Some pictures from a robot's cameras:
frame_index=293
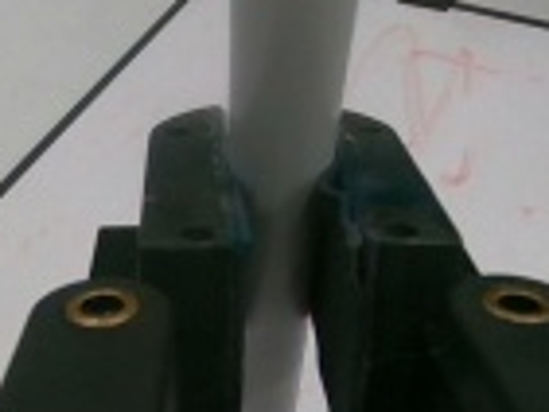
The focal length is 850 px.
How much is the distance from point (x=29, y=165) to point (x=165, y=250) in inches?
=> Around 6.1 inches
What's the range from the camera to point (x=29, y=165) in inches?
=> Around 8.7 inches
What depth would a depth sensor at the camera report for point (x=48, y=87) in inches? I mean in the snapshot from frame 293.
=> Around 9.9 inches
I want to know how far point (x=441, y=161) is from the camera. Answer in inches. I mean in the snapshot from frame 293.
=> Around 8.8 inches
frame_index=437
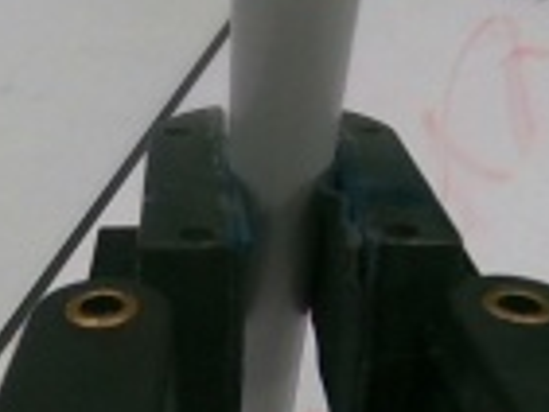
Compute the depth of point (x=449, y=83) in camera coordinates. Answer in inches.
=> Around 8.8 inches
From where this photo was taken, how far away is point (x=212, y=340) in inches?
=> Around 3.1 inches
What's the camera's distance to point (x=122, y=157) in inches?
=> Around 8.6 inches
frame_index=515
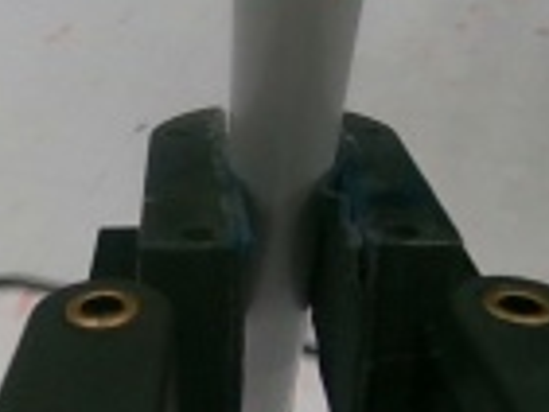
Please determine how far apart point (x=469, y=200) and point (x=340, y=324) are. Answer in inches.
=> Around 5.4 inches
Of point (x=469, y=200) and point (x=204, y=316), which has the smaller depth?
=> Point (x=204, y=316)
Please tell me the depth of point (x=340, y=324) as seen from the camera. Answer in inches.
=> Around 3.5 inches
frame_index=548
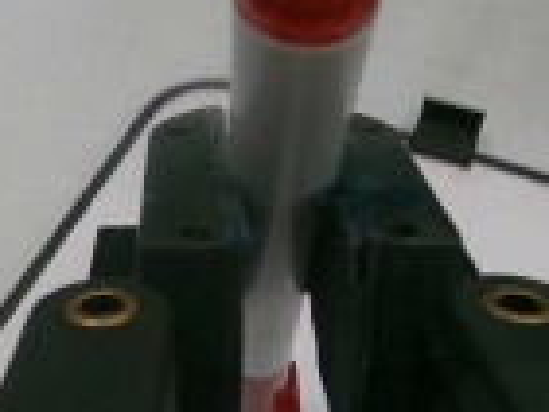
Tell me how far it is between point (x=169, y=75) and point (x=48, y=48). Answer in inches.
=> Around 1.4 inches
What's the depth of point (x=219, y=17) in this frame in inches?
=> Around 9.9 inches
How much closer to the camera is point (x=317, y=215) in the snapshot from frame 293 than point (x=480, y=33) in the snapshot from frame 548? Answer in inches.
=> 6.2 inches
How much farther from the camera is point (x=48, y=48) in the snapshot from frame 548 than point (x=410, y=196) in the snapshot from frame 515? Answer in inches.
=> 5.9 inches
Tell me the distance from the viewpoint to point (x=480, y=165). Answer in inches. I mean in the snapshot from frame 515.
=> Around 9.0 inches
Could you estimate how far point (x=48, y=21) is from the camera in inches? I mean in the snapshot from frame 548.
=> Around 9.7 inches
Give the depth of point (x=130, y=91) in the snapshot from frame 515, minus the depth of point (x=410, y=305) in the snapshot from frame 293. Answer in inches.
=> 6.5 inches
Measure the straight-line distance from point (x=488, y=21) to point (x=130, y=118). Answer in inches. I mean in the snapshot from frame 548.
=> Around 4.4 inches
